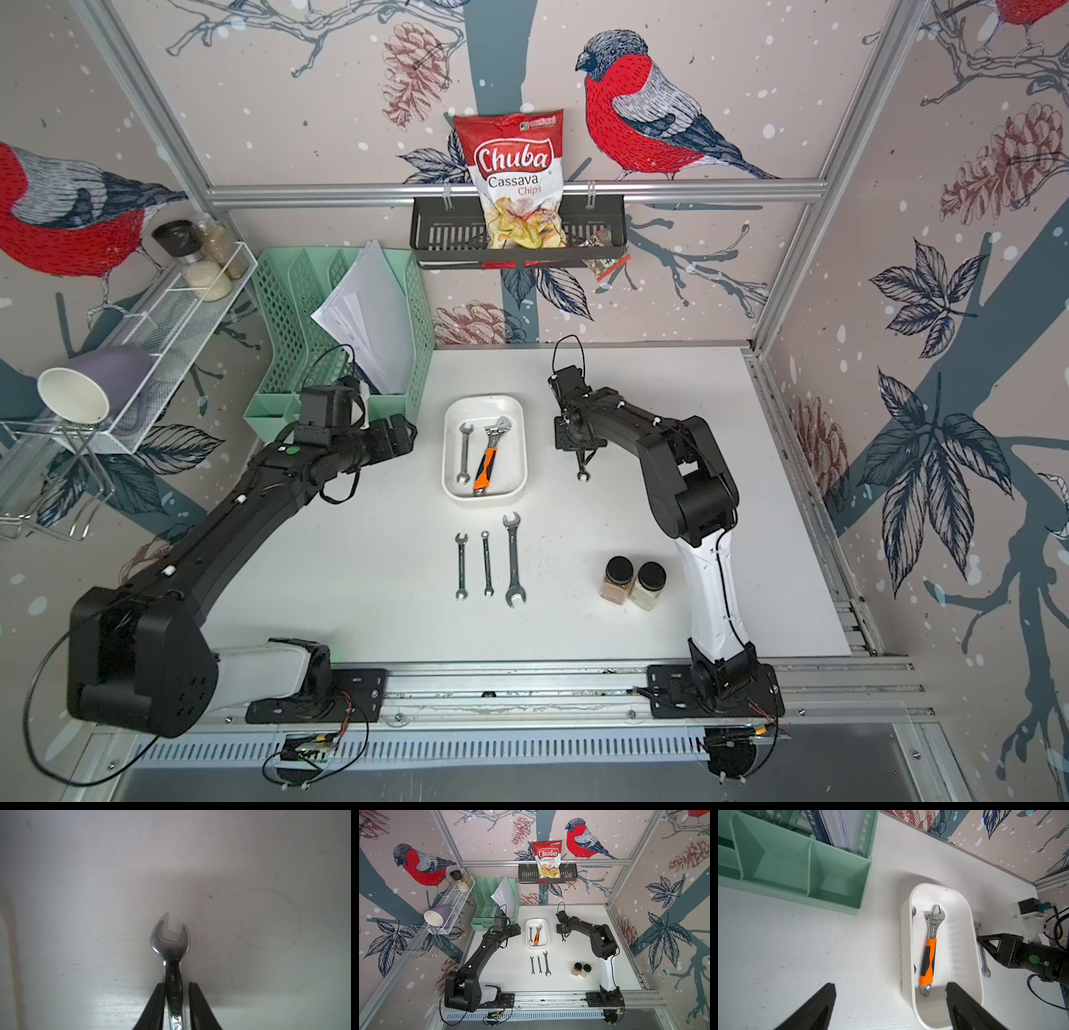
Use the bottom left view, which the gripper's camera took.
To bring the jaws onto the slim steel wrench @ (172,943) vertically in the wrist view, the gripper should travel 1.3 inches up.
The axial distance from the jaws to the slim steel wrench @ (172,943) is 0.4 inches.
